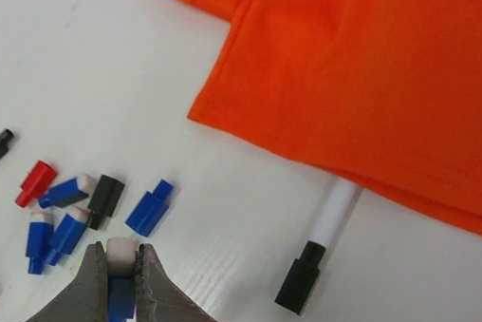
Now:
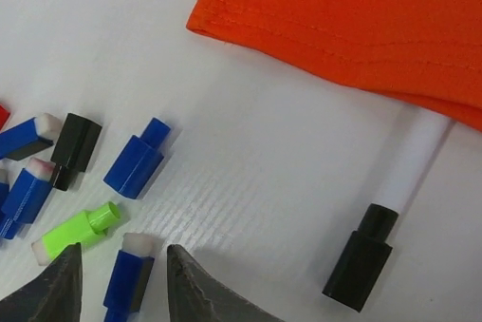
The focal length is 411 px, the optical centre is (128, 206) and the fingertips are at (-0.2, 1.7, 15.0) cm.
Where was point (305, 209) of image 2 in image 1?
[266, 245]
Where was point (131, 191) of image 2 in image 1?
[144, 230]
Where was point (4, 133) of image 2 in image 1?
[53, 187]
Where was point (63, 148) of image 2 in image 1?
[96, 199]
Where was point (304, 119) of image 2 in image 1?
[265, 182]
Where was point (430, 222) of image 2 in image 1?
[350, 255]
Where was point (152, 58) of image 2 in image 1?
[162, 137]
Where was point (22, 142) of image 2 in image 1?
[66, 194]
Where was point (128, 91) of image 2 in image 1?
[145, 160]
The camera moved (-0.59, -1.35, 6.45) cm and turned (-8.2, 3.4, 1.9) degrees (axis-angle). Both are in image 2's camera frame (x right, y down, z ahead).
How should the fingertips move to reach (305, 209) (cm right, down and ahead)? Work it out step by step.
Match in image 1: (266, 245)
Lens distortion: small
Without the rotation = (266, 245) rotated by (8.2, -3.4, -1.9) degrees = (239, 182)
Shift in x = 239 − 305 = -66 px
Pixels from centre = 239 − 128 = 111 px
Depth = (focal length × move right − pixels from centre × move ahead) / shift = (411 × (-0.59) − 111 × 6.45) / (-66) = (-242.49 − 715.95) / (-66) = -958.44 / (-66) = 14.5 cm
Right of the camera = (x − centre x) × depth / focal length = (305 − 128) × 14.5 / 411 = 6.2 cm
Down from the camera = (y − centre y) × depth / focal length = (209 − 206) × 14.5 / 411 = 0.1 cm
From the fingertips = (right, down, depth) − fingertips = (6.2, 0.1, 14.5) − (-0.2, 1.7, 15.0) = (6.4, -1.6, -0.5) cm
Between the fingers? no
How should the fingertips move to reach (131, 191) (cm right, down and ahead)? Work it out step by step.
Match in image 1: (144, 230)
Lens distortion: small
Without the rotation = (144, 230) rotated by (8.2, -3.4, -1.9) degrees = (119, 171)
Shift in y = 171 − 191 = -20 px
Pixels from centre = 171 − 206 = -35 px
Depth = (focal length × move down − pixels from centre × move ahead) / shift = (411 × (-1.35) − (-35) × 6.45) / (-20) = (-554.85 − (-225.75)) / (-20) = -329.1 / (-20) = 16.5 cm
Right of the camera = (x − centre x) × depth / focal length = (131 − 128) × 16.5 / 411 = 0.1 cm
Down from the camera = (y − centre y) × depth / focal length = (191 − 206) × 16.5 / 411 = -0.6 cm
From the fingertips = (right, down, depth) − fingertips = (0.1, -0.6, 16.5) − (-0.2, 1.7, 15.0) = (0.3, -2.3, 1.5) cm
Between the fingers? no
